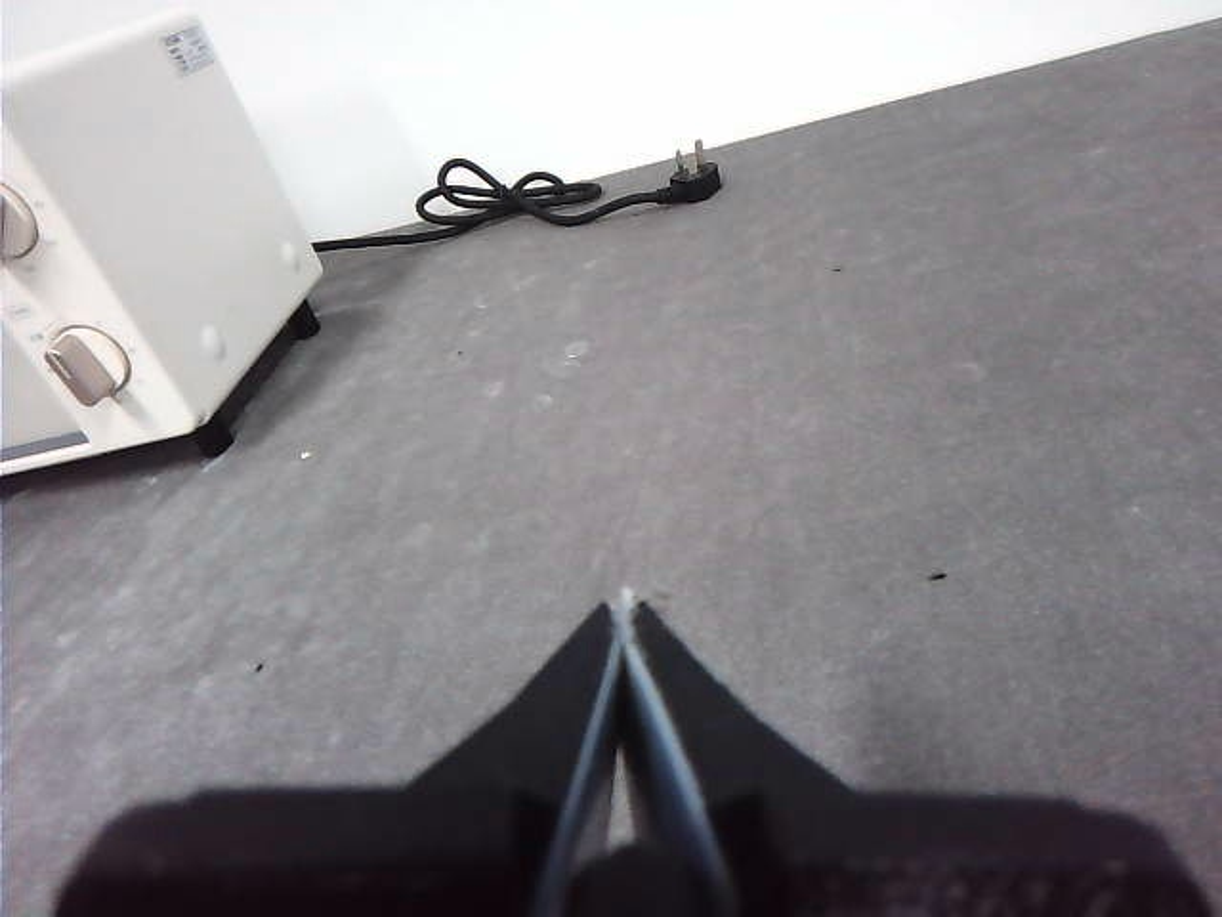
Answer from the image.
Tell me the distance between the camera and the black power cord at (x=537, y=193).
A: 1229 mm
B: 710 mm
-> B: 710 mm
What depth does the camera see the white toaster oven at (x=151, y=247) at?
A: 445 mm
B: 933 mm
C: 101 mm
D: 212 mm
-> A: 445 mm
